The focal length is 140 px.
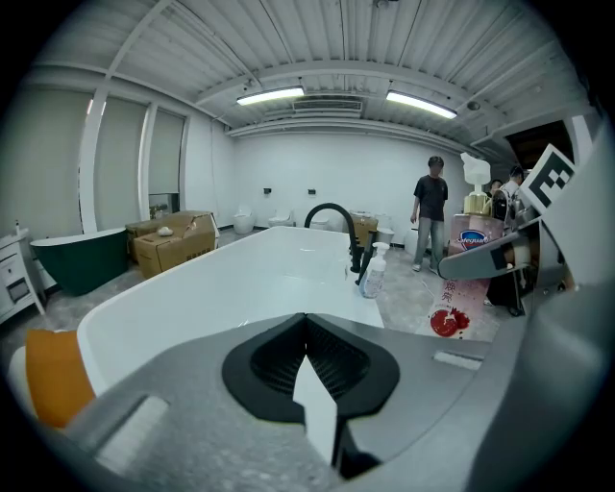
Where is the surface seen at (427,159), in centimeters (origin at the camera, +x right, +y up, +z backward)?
(282.7, 195.8, -253.1)

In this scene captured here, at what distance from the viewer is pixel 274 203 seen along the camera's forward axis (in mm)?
3598

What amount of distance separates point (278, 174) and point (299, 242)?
270.3 centimetres

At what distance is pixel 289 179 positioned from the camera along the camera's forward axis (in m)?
3.363

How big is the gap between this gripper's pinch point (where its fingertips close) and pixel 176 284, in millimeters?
635

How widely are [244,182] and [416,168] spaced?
4.321m

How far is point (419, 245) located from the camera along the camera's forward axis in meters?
1.916

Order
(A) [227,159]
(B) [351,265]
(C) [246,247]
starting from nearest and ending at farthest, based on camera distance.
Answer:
(B) [351,265], (C) [246,247], (A) [227,159]

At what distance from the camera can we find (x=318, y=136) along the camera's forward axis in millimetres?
2951

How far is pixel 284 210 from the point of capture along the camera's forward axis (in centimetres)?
331.7

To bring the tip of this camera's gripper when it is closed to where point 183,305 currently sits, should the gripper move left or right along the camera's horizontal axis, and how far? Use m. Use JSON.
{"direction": "left", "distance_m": 0.517}

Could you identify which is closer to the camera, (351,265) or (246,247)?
(351,265)

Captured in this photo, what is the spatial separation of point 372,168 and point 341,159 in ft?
2.398

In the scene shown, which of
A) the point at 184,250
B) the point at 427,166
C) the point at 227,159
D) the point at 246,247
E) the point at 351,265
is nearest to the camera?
the point at 351,265

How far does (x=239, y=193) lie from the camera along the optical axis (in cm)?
371.8

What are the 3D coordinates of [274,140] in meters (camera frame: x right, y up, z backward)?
(-0.798, 2.587, -3.166)

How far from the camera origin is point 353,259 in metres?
0.592

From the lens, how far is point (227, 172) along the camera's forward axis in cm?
331.7

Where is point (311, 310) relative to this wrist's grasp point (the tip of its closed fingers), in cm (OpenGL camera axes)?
(3.2, -42.4, -86.3)

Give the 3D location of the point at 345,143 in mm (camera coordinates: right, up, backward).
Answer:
(896, 2284, -2877)

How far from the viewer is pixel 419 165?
262.2 cm

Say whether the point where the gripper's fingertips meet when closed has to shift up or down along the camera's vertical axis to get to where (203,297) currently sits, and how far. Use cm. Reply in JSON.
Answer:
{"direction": "down", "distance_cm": 20.0}

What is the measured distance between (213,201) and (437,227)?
450.2cm

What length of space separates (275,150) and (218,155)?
1.413 m

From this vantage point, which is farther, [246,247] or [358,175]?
[358,175]

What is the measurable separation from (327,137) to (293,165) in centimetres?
103.4

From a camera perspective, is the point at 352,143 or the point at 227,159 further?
the point at 227,159
